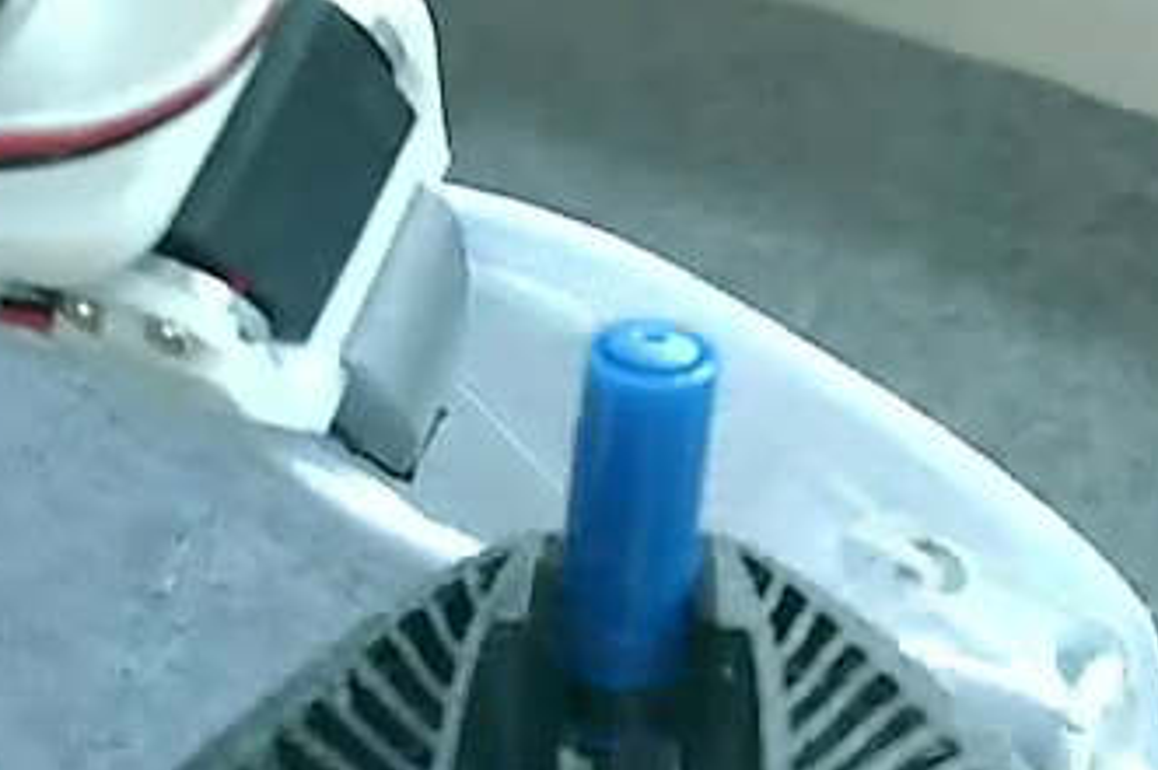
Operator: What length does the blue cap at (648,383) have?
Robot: around 29 mm
